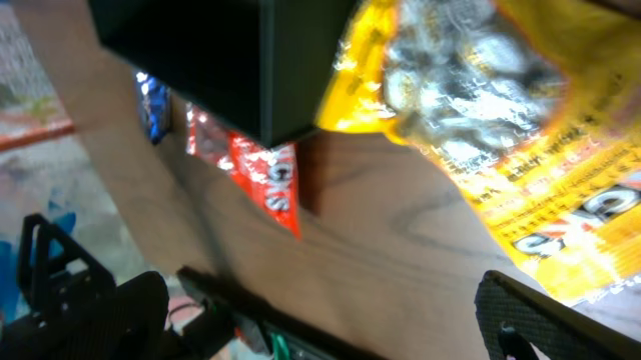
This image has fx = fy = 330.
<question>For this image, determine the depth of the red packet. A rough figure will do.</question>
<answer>254 mm</answer>
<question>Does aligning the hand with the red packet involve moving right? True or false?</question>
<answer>false</answer>
